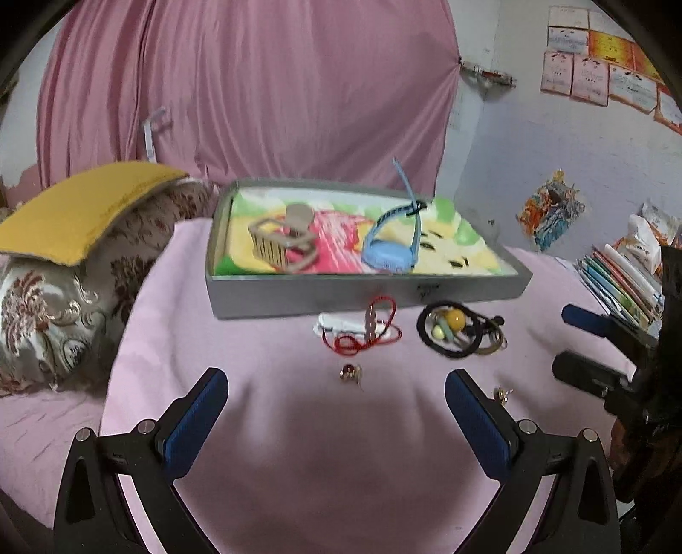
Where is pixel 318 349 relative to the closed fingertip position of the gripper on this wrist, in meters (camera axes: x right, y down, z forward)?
(-0.012, 0.000, 0.041)

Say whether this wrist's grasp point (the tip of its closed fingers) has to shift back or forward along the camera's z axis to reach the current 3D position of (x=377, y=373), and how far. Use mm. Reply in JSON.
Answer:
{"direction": "forward", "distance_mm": 34}

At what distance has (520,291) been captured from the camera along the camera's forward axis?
268 mm

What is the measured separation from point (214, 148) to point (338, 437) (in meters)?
1.356

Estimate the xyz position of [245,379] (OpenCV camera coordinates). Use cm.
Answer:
(-5.4, 4.9, 14.3)

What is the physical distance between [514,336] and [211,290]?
0.272 meters

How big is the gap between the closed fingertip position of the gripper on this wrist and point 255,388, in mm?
51

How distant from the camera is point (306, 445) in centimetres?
12.0

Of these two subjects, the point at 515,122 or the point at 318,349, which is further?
the point at 515,122

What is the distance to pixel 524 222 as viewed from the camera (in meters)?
0.986

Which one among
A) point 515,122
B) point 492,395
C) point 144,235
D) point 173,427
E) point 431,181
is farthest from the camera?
point 431,181

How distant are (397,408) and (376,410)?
1.4 cm

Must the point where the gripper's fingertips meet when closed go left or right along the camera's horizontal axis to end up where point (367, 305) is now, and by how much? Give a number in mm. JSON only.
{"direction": "right", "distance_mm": 24}

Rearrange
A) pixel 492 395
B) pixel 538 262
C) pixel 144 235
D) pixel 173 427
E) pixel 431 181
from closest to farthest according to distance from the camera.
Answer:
pixel 173 427 → pixel 492 395 → pixel 538 262 → pixel 144 235 → pixel 431 181

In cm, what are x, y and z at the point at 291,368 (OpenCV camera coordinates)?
(-2.8, 4.4, 15.6)

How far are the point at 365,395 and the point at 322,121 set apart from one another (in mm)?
1261

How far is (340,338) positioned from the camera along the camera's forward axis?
172 mm

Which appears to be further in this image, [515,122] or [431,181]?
[431,181]

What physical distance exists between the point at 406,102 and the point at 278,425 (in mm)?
1432

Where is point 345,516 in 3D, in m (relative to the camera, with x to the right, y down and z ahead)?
(0.004, 0.104, 0.092)

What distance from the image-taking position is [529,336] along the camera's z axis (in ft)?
0.737

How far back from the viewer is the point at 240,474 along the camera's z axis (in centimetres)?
9.9

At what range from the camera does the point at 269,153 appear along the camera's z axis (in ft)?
3.665

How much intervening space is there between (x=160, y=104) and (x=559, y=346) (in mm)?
1608

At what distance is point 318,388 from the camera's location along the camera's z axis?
0.148 metres

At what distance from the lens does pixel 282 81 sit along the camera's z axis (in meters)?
0.874

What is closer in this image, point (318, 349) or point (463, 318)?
point (318, 349)
